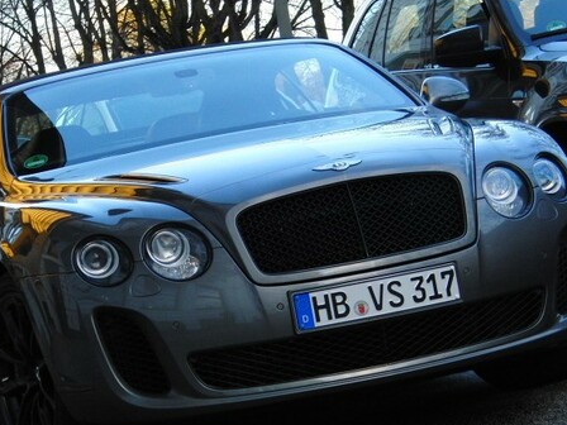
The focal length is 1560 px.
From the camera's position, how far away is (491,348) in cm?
469

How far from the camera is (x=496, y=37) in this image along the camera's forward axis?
8.22 m

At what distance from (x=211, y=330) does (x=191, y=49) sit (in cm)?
245

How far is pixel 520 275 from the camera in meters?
4.72

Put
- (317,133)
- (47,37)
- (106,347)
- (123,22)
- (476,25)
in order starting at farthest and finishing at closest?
(47,37) → (123,22) → (476,25) → (317,133) → (106,347)

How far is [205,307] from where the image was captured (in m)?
4.41

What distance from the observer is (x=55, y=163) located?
5.70 m

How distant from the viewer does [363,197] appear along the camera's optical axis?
4637 millimetres

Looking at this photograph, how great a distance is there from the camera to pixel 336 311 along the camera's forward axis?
176 inches

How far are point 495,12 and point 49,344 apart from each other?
4.35 m

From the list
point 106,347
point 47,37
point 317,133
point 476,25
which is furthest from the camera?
point 47,37

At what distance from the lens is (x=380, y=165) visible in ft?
15.4

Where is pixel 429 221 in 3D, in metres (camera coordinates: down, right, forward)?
(0.03, 0.44, 4.66)

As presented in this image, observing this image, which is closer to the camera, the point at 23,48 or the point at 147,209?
the point at 147,209

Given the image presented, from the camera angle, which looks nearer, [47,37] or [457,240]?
[457,240]

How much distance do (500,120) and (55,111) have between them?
1.74m

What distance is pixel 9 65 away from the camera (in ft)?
169

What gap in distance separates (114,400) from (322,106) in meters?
1.92

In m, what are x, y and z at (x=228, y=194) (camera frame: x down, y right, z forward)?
(-0.05, -0.16, 4.60)

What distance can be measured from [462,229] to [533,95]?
10.7 feet

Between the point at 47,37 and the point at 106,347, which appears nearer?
the point at 106,347

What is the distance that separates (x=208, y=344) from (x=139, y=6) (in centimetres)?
2486

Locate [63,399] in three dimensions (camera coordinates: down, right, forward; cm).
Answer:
(55, -65, 457)
